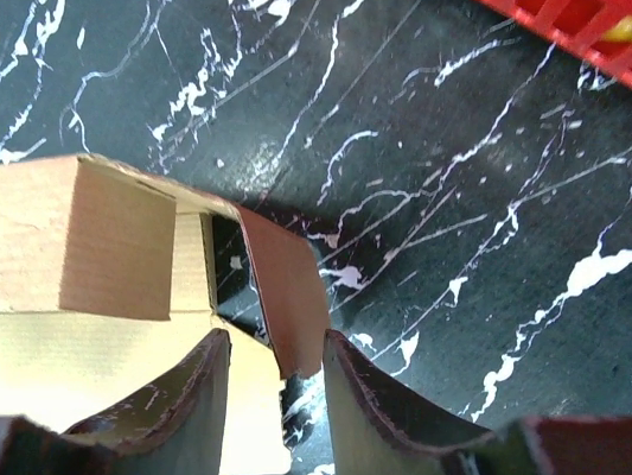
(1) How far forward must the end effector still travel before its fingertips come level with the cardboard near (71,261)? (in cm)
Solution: 1.3 centimetres
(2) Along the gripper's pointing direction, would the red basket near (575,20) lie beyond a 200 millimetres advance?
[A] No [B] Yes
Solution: [A]
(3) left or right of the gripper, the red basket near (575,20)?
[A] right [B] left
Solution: [A]
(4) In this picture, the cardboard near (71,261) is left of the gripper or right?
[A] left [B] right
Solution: [A]
